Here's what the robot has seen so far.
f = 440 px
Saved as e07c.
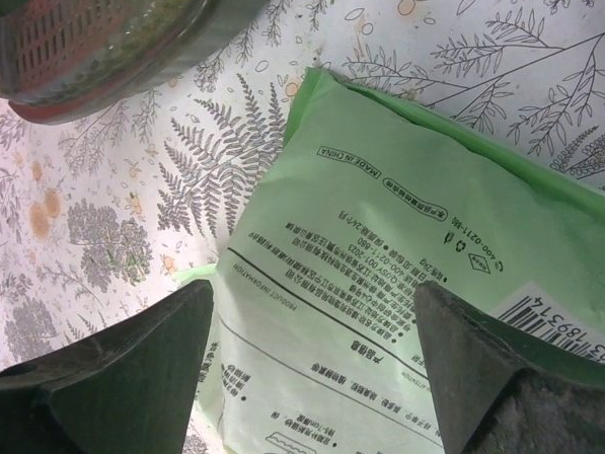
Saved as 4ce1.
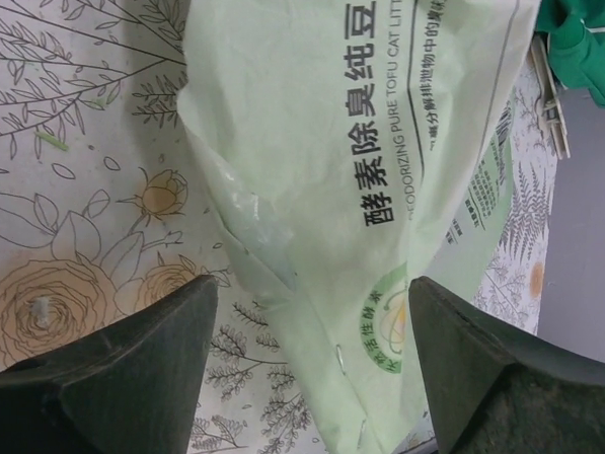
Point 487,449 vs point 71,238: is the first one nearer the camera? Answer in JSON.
{"answer": true}
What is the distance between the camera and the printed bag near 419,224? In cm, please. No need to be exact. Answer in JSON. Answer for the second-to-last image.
{"answer_cm": 17}
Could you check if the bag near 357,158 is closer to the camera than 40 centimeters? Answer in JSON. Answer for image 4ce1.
{"answer": true}
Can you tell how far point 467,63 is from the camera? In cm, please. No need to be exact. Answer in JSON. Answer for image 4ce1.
{"answer_cm": 16}
